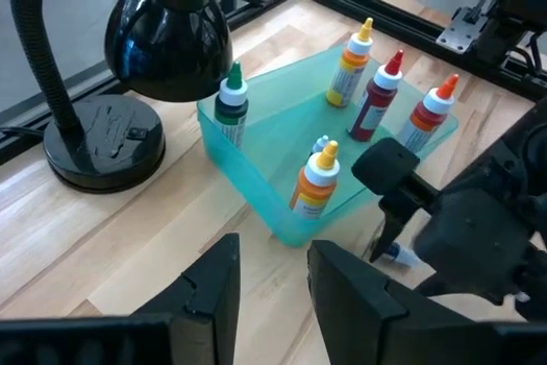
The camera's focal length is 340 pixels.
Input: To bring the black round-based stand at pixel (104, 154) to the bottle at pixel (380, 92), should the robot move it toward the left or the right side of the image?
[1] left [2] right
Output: [2] right
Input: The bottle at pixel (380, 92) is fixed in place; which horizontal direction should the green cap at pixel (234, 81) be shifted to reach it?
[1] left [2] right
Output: [2] right
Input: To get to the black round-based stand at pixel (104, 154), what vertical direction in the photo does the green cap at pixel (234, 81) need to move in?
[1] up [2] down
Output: [2] down
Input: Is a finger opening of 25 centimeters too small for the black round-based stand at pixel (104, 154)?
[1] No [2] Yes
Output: [1] No
